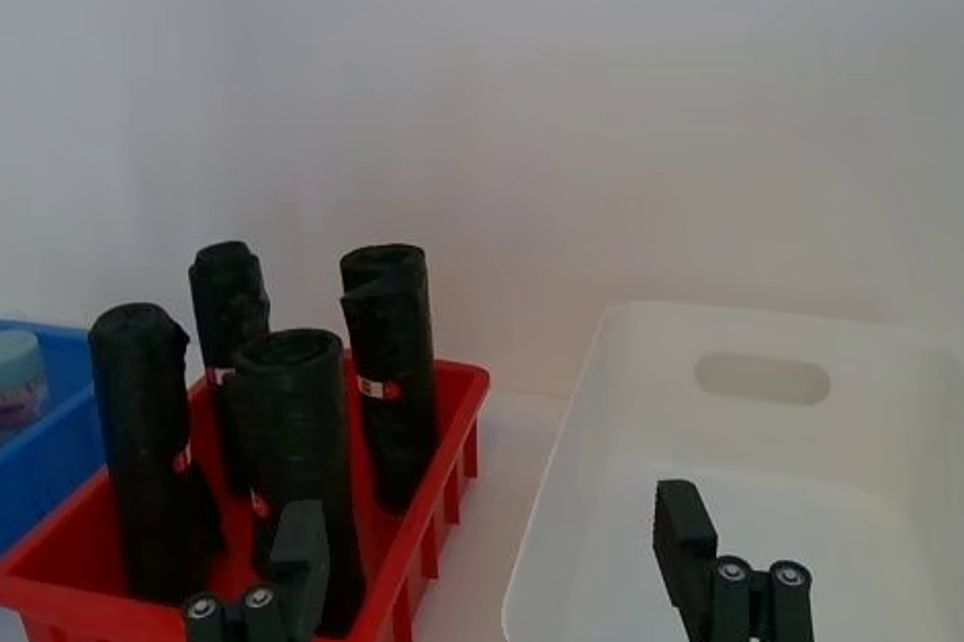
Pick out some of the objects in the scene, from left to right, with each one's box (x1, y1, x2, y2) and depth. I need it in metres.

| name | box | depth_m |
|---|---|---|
| black plastic bag roll | [88, 305, 223, 605] | 0.389 |
| black plastic bag roll | [188, 241, 270, 493] | 0.447 |
| black plastic bag roll | [227, 329, 364, 638] | 0.331 |
| black plastic bag roll | [340, 245, 438, 513] | 0.430 |

